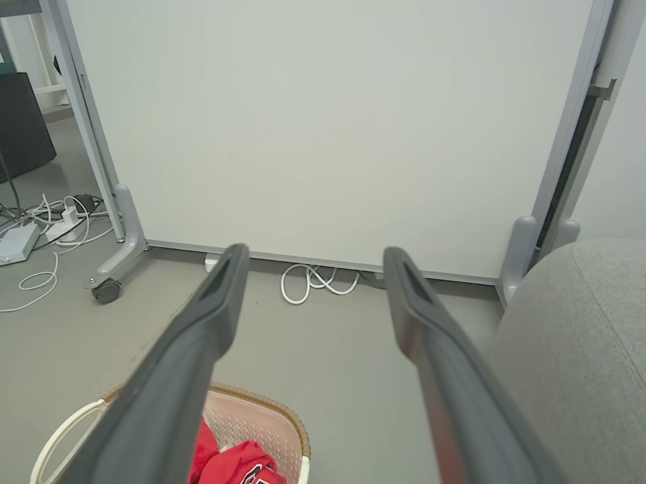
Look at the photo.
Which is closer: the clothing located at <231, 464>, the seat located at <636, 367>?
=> The seat is nearer.
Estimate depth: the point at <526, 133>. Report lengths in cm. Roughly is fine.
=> Looks like 61 centimetres.
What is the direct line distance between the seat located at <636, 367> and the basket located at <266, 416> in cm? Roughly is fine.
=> Straight line: 40 centimetres.
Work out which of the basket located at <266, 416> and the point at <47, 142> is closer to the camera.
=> It looks like the basket located at <266, 416> is nearer.
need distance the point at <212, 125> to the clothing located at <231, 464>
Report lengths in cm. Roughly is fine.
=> Approximately 63 centimetres.
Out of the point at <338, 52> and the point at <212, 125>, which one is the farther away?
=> It would be the point at <212, 125>.
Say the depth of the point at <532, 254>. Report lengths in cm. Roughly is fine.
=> 73 centimetres.
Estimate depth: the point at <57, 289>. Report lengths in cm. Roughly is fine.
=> The camera is 90 centimetres from the point at <57, 289>.
